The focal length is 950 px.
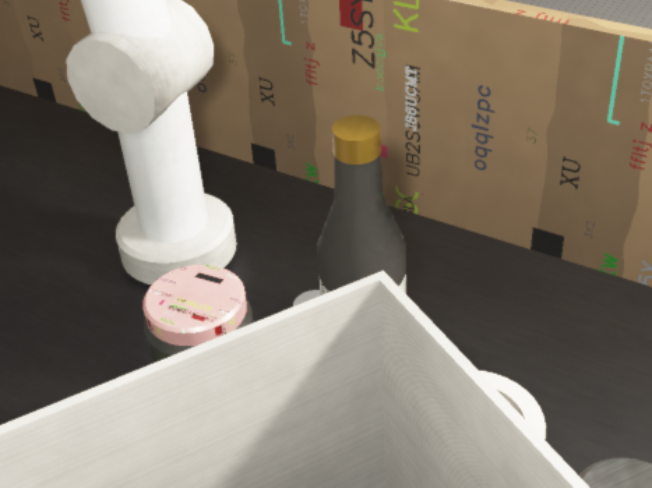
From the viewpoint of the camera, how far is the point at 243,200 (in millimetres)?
932

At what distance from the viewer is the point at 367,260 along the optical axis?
2.030ft

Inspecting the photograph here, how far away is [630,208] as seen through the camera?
2.688ft

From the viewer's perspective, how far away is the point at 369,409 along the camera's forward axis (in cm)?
54.7

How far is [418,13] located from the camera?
0.823 m

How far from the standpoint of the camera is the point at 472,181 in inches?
35.30

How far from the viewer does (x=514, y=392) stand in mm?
685

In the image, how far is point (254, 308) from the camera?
0.808 metres

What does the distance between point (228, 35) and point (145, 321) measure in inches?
17.24

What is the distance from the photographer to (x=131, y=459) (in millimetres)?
474

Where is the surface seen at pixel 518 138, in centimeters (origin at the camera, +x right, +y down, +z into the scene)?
(17.1, -9.3, 84.1)

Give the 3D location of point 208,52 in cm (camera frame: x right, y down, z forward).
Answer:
(-9.3, -15.3, 76.4)

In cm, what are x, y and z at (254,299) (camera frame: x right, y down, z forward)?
(-6.1, 4.7, 81.8)
